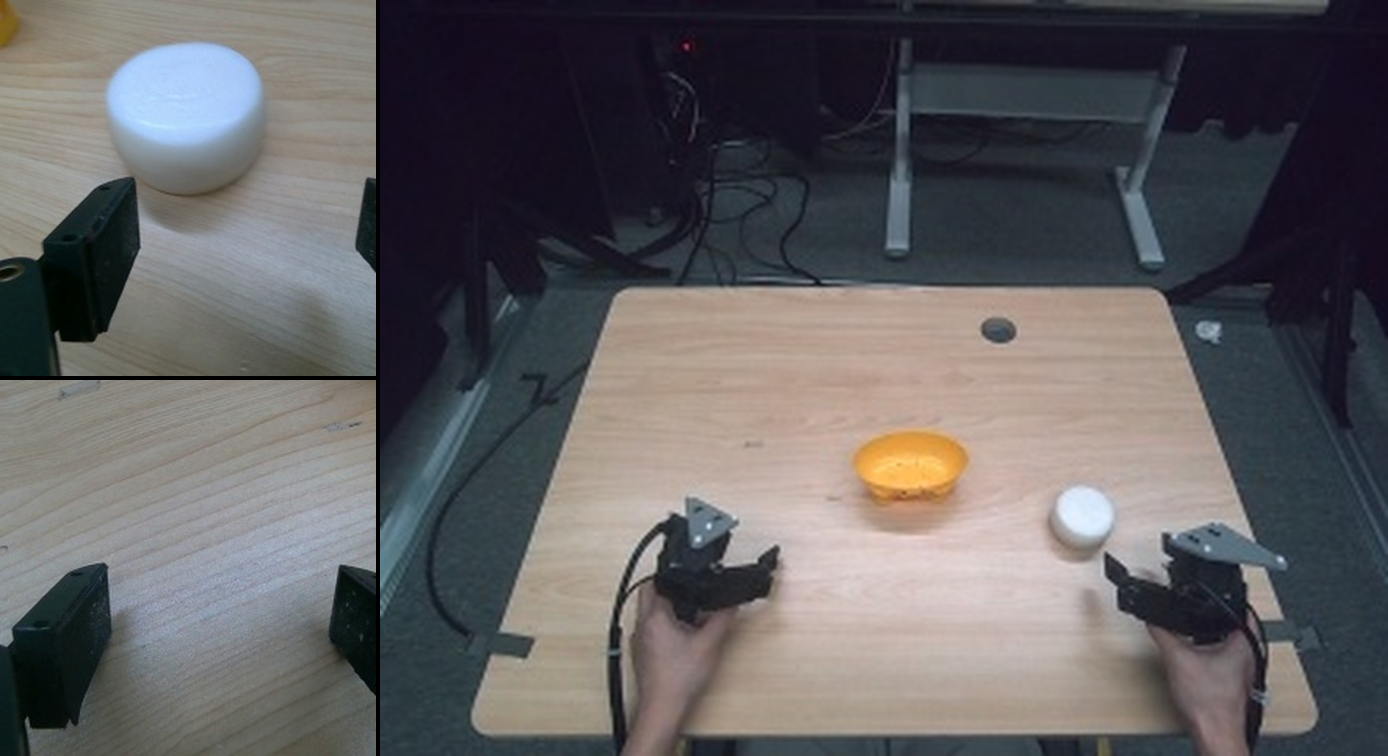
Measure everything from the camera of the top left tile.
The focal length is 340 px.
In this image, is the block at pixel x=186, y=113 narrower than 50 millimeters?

no

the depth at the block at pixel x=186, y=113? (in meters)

about 0.125 meters

